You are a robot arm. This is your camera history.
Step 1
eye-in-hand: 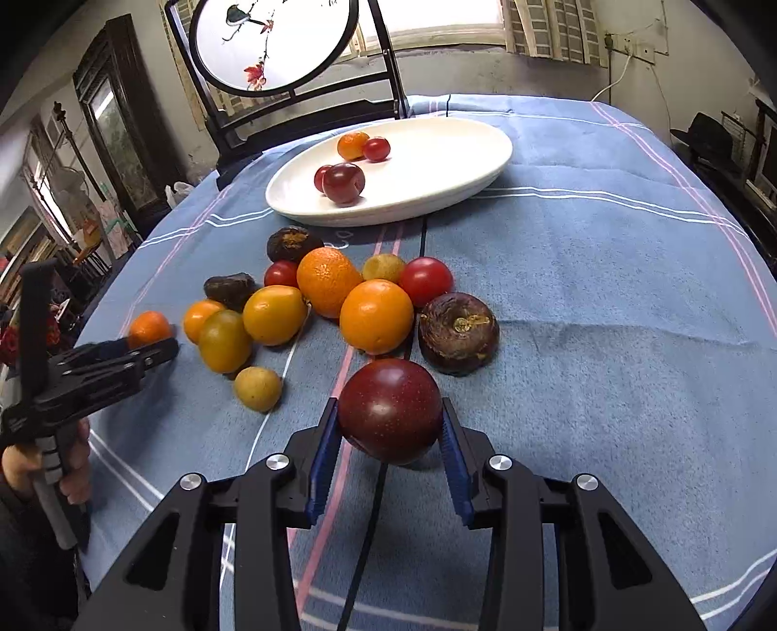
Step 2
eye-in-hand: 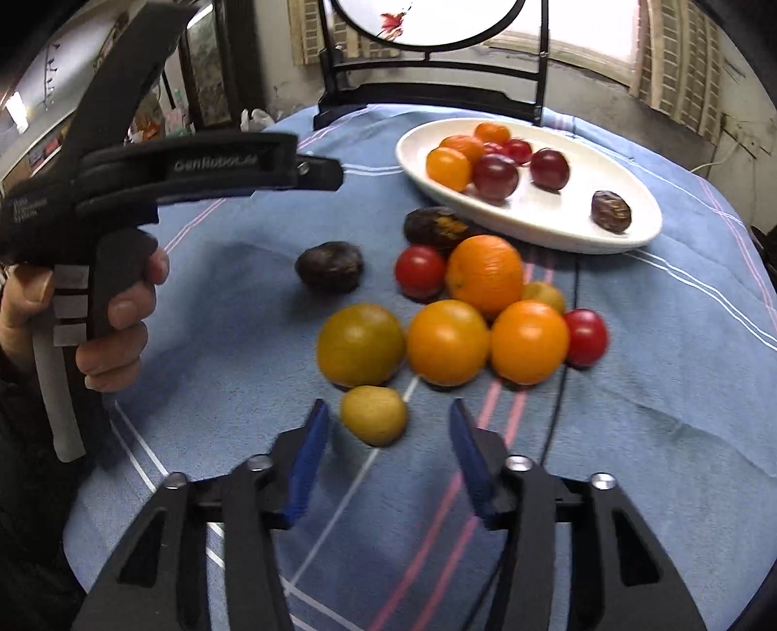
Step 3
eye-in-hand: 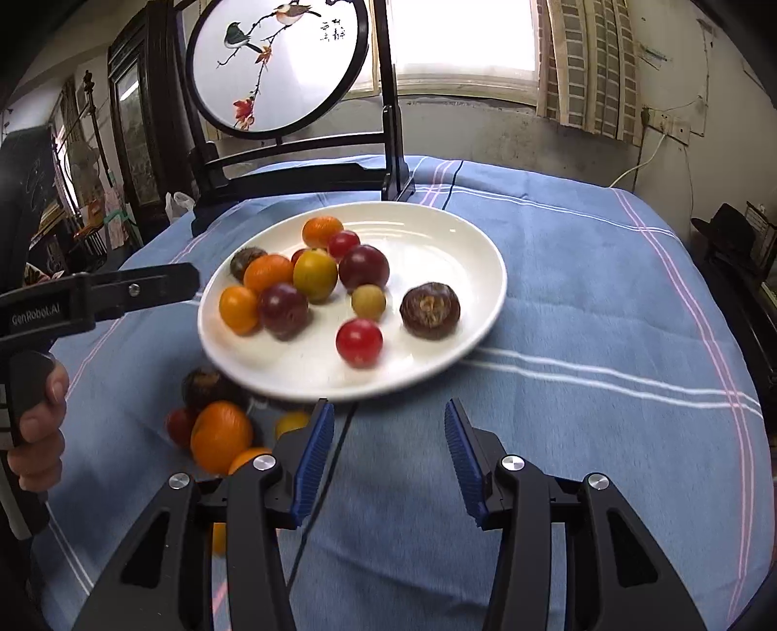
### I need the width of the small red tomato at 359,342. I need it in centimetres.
It's about 3.0 centimeters across.

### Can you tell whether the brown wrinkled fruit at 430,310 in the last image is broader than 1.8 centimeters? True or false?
True.

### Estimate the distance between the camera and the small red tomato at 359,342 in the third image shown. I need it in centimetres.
It's about 17.9 centimeters away.

